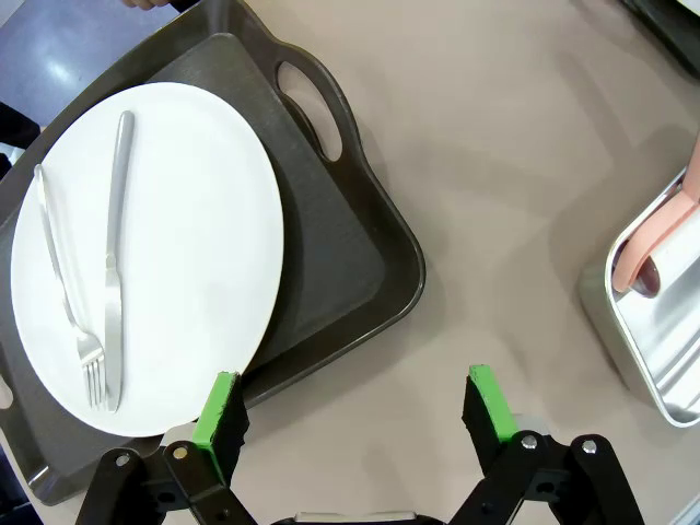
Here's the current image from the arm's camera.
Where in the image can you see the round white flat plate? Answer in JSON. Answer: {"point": [187, 219]}
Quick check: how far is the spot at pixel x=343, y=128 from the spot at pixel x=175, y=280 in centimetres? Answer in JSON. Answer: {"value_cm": 14.4}
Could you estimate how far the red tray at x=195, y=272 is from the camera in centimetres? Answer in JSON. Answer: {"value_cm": null}
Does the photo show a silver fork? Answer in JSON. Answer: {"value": true}
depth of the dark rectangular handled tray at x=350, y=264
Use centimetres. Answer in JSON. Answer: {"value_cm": 24.2}
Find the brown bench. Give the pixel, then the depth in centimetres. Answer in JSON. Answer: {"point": null, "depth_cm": null}
